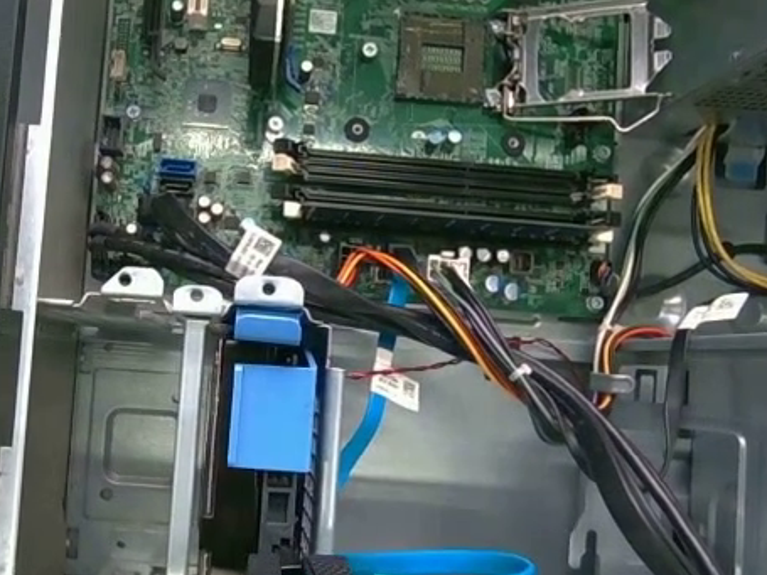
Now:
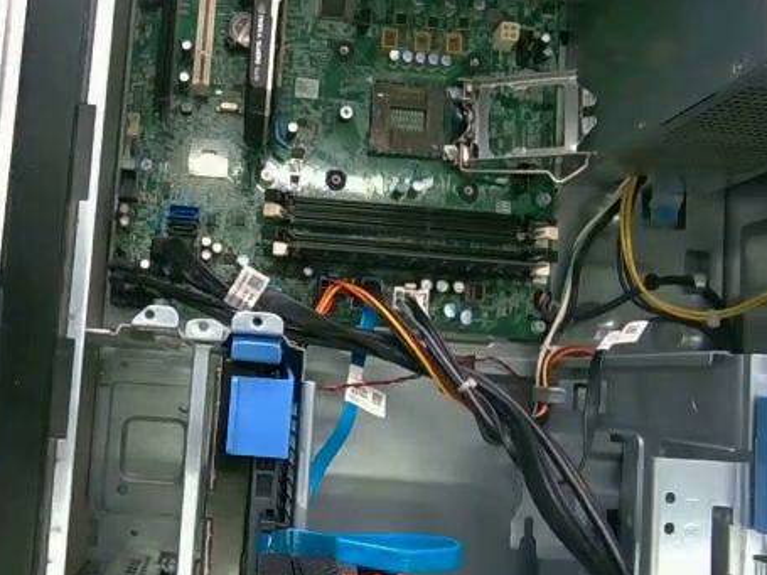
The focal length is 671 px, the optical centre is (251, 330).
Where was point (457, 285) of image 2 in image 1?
[501, 254]
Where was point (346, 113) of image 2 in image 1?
[369, 51]
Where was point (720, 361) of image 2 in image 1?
out of view
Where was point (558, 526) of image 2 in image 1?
[643, 545]
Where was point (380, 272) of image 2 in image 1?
[409, 239]
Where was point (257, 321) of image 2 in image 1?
[268, 288]
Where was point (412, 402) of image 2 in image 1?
[450, 392]
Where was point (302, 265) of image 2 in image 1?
[318, 230]
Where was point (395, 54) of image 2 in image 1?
out of view
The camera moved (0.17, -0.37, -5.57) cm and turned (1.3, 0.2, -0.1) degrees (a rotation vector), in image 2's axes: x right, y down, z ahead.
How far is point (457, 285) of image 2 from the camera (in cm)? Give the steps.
Same point in image 1: (501, 254)
Lens distortion: small
With the camera's turn undone = (501, 254) rotated by (-1.3, -0.2, 0.1) degrees = (498, 270)
Parallax in x = 498 - 457 = 41 px
Pixels from centre = 498 - 251 = 247 px
Depth = (focal length * move right - pixels from centre * move ahead) / parallax = (671 * 0.17 - 247 * (-5.57)) / 41 = (114.07 - (-1375.79)) / 41 = 1489.86 / 41 = 36.3 cm
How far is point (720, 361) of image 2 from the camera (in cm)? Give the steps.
Same point in image 1: out of view, so can't triangulate
Estimated depth: about 24.0 cm
